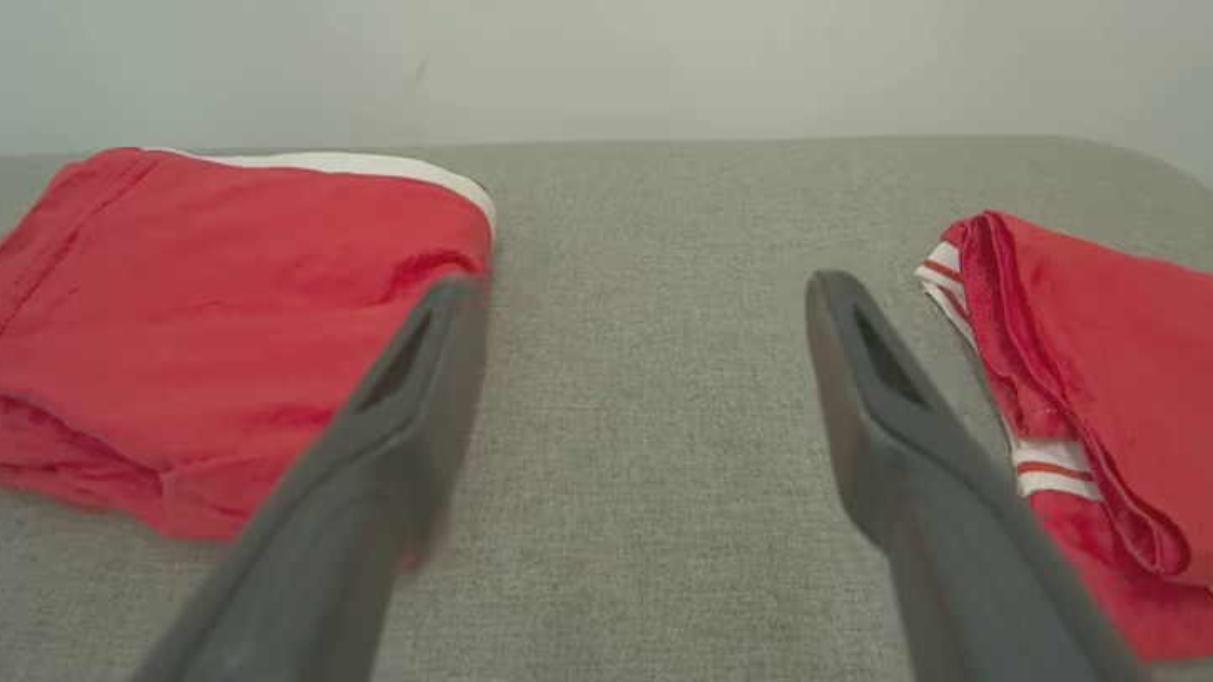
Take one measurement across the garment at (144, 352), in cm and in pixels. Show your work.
Actual span ≈ 16.0 cm
Edges: (14, 487), (337, 153)
Apparent span = sqrt((337 - 14)^2 + (487 - 153)^2) = 465 px
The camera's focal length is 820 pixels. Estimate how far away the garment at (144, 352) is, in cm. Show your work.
Depth = focal length * actual span / apparent span = 820 * 16.0 / 465 = 28.2 cm
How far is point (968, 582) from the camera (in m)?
0.071
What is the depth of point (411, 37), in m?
0.620
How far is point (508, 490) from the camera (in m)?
0.251
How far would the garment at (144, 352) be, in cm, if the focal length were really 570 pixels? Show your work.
Depth = focal length * actual span / apparent span = 570 * 16.0 / 465 = 19.6 cm
